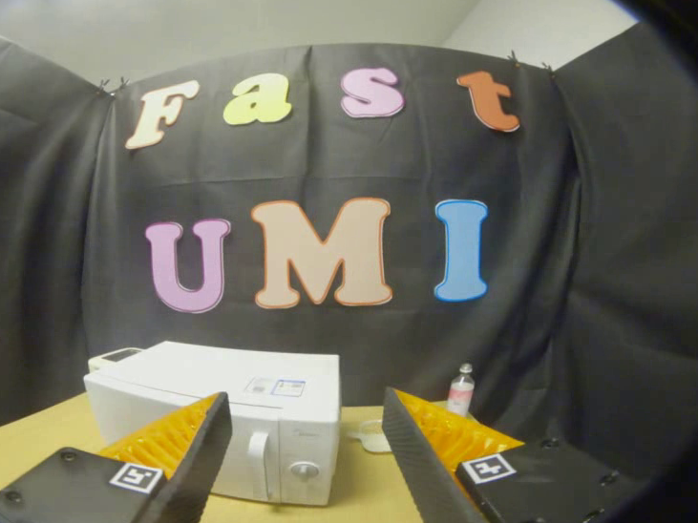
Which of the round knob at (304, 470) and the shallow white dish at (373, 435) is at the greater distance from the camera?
The shallow white dish

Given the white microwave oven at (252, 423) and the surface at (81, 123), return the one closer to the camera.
The white microwave oven at (252, 423)

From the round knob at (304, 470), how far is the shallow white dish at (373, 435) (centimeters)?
34.9 cm

